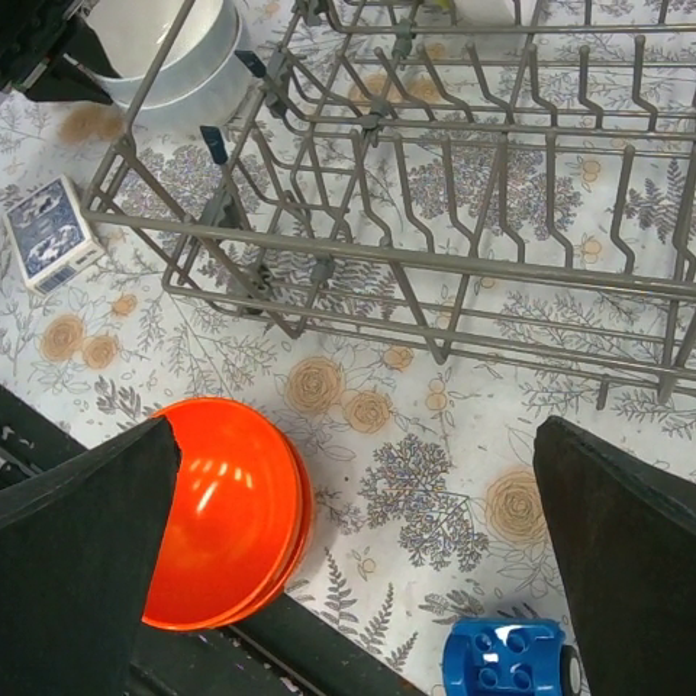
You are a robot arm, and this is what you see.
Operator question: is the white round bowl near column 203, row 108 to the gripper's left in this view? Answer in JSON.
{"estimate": true}
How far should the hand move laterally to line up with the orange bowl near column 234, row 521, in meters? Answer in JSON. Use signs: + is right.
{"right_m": -0.064}
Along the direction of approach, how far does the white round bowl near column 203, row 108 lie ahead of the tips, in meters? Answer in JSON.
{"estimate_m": 0.355}
